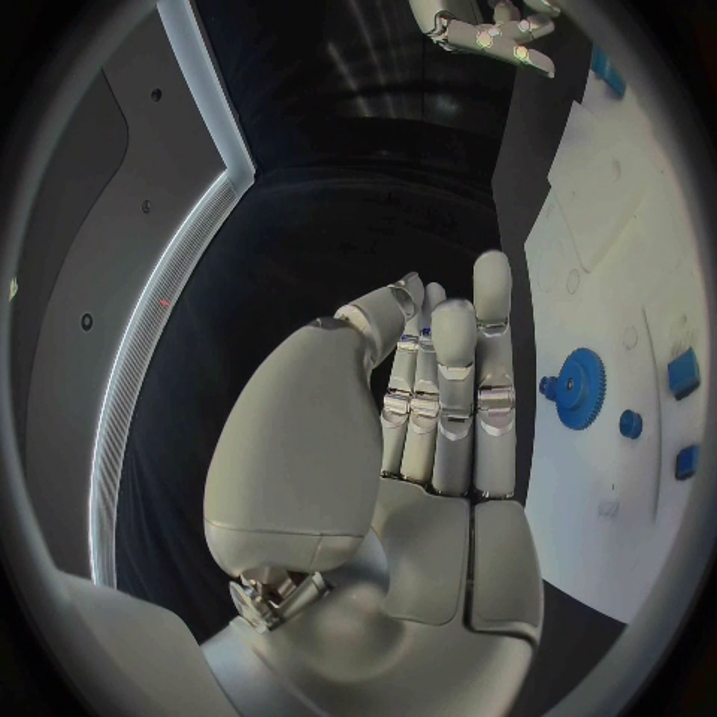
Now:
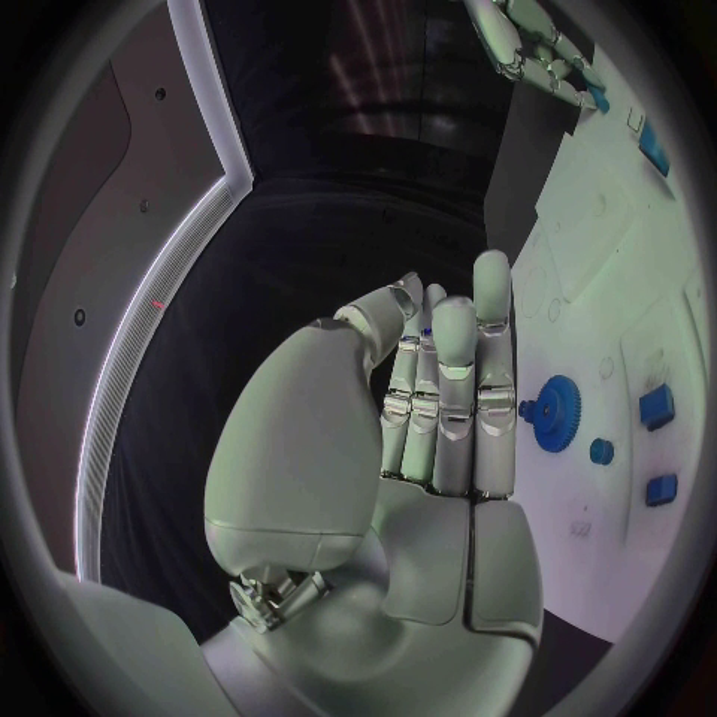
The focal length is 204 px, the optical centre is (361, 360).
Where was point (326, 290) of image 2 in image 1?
[334, 276]
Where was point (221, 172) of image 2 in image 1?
[223, 167]
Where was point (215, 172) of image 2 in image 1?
[217, 167]
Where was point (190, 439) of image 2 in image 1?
[202, 434]
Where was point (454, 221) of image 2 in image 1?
[462, 201]
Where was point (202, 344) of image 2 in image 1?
[210, 338]
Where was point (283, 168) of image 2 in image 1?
[284, 157]
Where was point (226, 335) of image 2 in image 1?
[234, 328]
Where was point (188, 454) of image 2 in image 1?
[201, 449]
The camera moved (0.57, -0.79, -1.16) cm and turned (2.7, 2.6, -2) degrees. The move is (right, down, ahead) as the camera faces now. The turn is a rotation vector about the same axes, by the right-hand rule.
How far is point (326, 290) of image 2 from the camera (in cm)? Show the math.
Match in image 1: (334, 276)
Lens distortion: too large to triangulate
Estimated depth ≈ 81.1 cm
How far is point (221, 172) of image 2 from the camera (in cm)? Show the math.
Match in image 1: (223, 167)
Lens distortion: too large to triangulate
Estimated depth ≈ 104.9 cm
